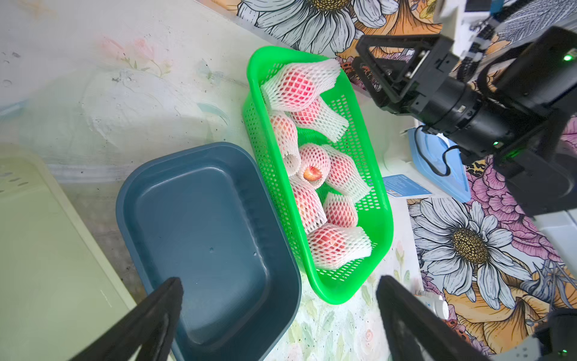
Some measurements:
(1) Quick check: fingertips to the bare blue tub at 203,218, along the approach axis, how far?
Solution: Approximately 16.6 cm.
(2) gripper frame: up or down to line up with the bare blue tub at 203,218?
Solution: Down.
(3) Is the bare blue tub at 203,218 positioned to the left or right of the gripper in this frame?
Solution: Left.
